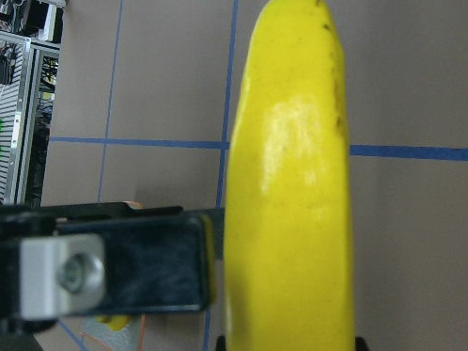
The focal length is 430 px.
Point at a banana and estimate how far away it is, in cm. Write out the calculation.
Pixel: (288, 240)
Opposite edges: (228, 170), (347, 167)
Size in the image = √((347 - 228)² + (170 - 167)²) = 119 px
Real size ≈ 3.2 cm
Distance = focal length · real size / size in the image = 430 · 3.2 / 119 = 11.6 cm
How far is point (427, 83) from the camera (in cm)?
36.6
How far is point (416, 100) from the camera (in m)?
0.372
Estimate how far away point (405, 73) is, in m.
0.383
